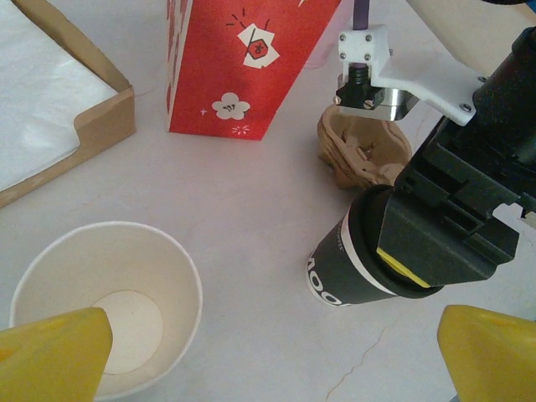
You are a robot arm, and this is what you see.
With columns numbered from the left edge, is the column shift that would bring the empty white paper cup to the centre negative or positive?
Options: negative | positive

positive

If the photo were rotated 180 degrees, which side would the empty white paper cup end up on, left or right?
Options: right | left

right

